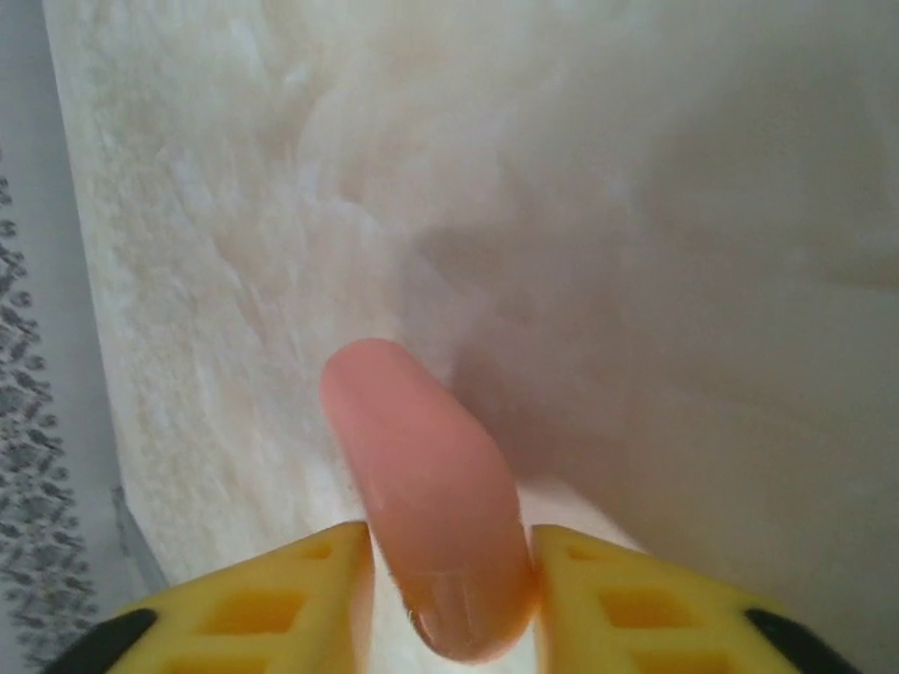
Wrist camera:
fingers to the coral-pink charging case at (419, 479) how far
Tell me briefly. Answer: approx 2.2 cm
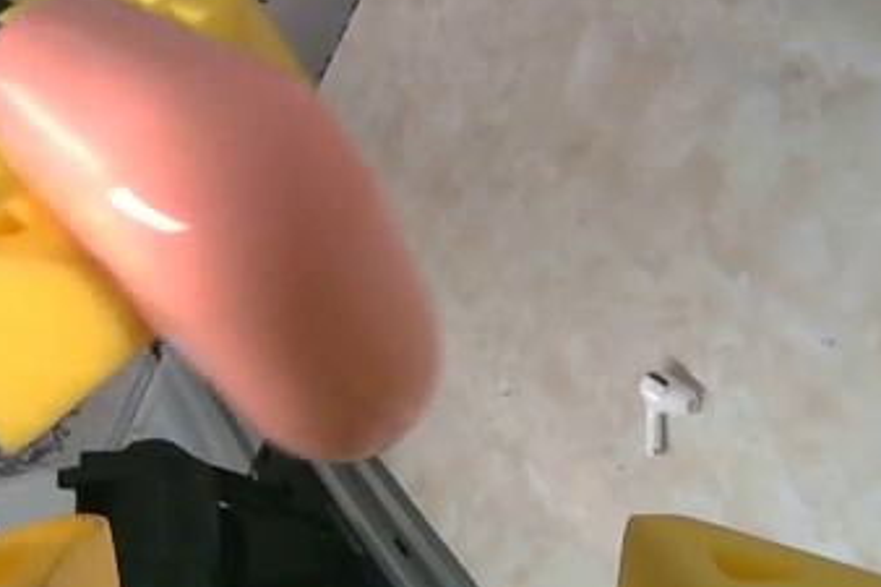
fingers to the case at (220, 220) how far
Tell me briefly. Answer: approx 3.4 cm
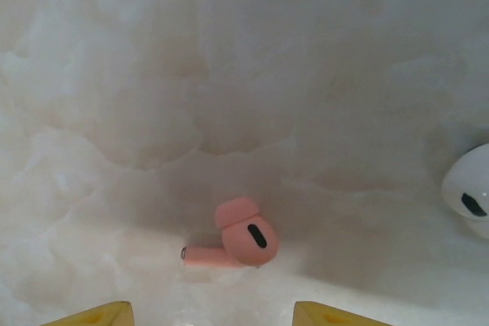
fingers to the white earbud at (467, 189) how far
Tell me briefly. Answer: approx 7.2 cm
